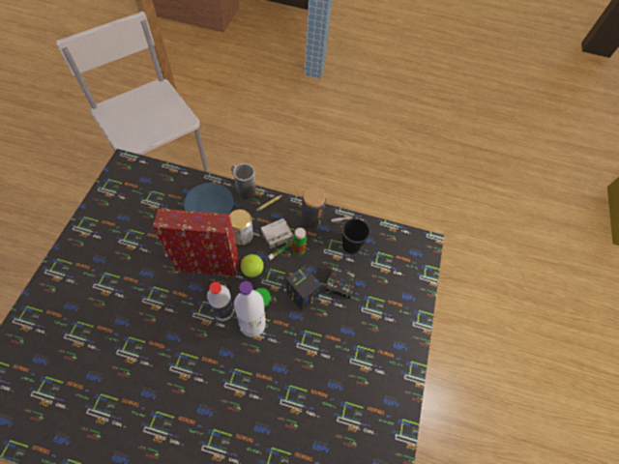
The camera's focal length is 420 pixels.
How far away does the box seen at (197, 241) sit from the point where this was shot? 1.1m.
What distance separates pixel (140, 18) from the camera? 2.0m.
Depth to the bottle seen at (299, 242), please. 1.3m.
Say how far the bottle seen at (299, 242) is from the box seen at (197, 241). 0.3m.
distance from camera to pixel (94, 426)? 1.1m.
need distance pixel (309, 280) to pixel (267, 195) 0.4m.
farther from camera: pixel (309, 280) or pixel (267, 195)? Pixel (267, 195).
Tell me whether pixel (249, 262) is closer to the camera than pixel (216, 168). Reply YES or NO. YES.
